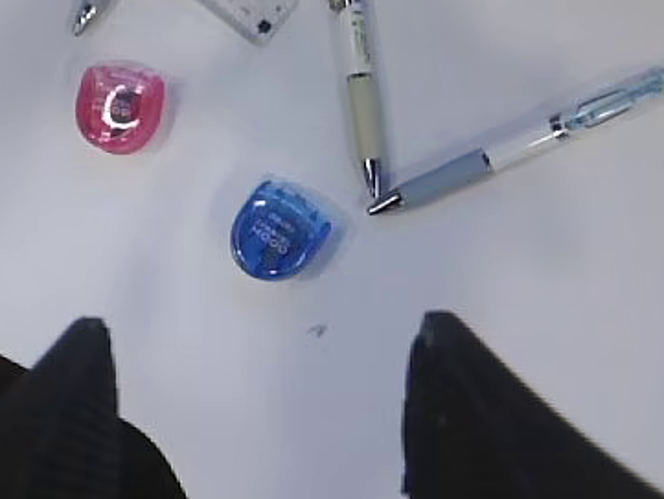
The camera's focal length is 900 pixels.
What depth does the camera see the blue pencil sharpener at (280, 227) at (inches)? Roughly 15.1 in
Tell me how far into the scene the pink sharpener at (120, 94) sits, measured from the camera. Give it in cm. Roughly 40.7 cm
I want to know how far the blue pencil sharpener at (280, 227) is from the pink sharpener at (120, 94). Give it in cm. Roughly 9.5 cm
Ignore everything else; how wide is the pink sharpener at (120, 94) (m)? Roughly 0.039 m
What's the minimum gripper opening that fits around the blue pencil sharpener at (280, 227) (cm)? Roughly 3.6 cm
